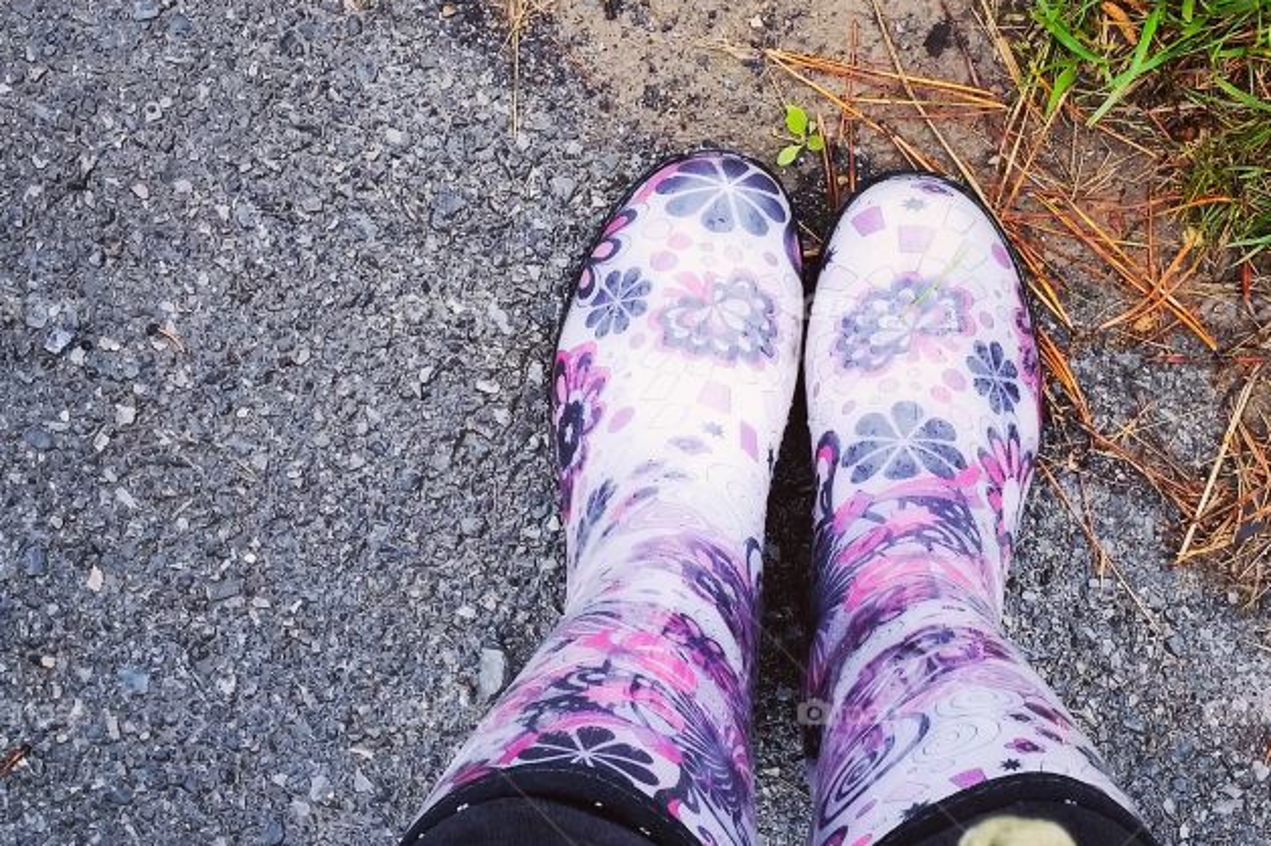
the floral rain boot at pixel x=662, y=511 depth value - 77 cm
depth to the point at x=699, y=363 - 80 cm
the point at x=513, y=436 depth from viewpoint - 77 cm
